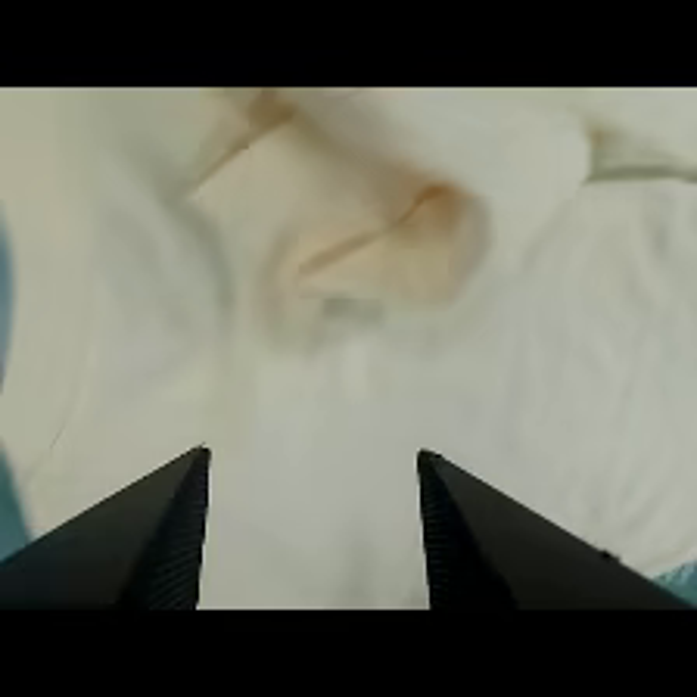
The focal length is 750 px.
Operator: How distant is the surface at (471, 359) from the surface at (256, 238), in meters?
Robot: 0.131
Operator: Let me know the depth of the surface at (141, 455). Use meters.
Robot: 0.290
Operator: Compute the depth of the surface at (256, 238) in camera coordinates. Use meters.
Robot: 0.282
Operator: please estimate depth for the surface at (359, 570)
Use meters.
Robot: 0.376
Operator: Roughly how far is the surface at (141, 455) from the surface at (359, 570) in the actual scene, in meters?
Robot: 0.141
Operator: Quick one: depth of the surface at (471, 359), in meters?
Robot: 0.358
Operator: What is the true 3D distance from the surface at (107, 216) to the surface at (228, 527), in meters?
Robot: 0.145
